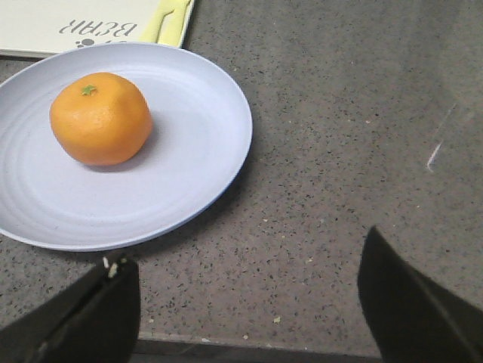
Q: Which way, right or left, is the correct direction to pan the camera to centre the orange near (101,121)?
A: left
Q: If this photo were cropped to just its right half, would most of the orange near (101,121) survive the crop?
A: no
